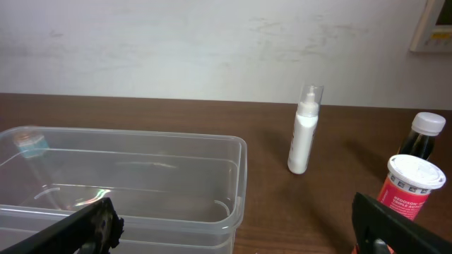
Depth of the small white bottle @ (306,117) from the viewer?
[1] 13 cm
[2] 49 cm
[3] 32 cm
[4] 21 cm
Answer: 3
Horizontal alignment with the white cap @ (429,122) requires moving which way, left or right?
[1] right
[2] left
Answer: 1
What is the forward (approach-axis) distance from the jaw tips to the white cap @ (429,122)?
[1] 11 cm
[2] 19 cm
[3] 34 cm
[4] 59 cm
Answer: 2
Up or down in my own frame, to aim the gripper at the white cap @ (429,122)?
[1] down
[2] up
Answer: 1
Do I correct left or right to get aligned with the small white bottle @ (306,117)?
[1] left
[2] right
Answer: 2
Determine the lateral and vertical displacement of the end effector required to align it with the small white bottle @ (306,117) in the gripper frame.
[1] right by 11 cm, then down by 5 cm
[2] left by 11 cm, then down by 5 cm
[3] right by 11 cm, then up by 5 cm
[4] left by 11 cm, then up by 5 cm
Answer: 1
